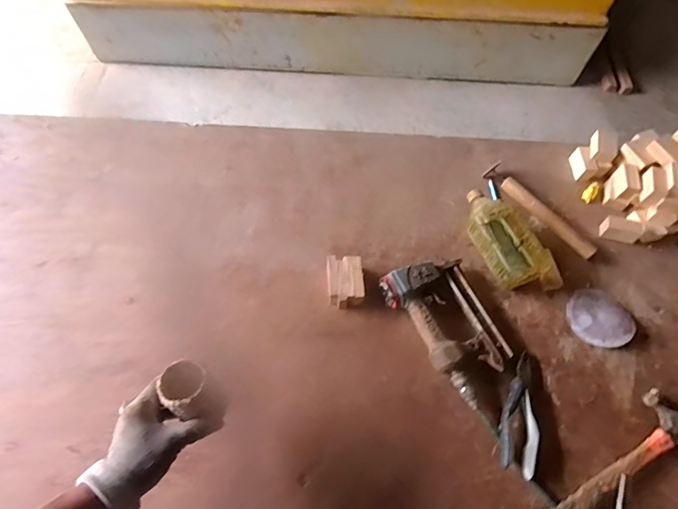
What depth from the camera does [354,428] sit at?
0.653m

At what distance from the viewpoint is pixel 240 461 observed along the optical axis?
643 mm

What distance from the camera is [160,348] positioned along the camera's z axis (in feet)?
2.359

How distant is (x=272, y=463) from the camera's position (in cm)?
64.1

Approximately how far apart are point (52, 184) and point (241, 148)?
404 millimetres

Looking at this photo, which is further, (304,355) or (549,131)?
(549,131)

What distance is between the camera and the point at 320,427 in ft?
2.169

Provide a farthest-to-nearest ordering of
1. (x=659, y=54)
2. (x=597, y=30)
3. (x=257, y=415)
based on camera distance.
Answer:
(x=659, y=54) > (x=597, y=30) > (x=257, y=415)

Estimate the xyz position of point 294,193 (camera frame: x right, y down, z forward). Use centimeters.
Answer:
(-9.6, -13.2, 87.6)

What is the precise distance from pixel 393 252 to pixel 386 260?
0.076 ft

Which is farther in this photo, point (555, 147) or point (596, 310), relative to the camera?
point (555, 147)

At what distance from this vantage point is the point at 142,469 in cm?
46.8

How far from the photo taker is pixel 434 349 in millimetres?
699

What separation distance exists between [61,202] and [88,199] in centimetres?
5.2

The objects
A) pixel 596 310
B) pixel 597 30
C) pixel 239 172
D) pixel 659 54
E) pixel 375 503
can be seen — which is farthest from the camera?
pixel 659 54

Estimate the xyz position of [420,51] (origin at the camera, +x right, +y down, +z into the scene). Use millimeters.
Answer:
(383, -954, 1910)

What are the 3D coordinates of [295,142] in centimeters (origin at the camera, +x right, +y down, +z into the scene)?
(-10.0, -25.4, 92.0)

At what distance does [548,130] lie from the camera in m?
1.913

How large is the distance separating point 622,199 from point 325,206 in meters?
0.614

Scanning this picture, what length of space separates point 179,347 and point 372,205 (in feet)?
1.536

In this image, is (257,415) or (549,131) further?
(549,131)

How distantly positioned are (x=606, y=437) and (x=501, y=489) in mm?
201

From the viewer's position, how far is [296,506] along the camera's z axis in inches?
23.91
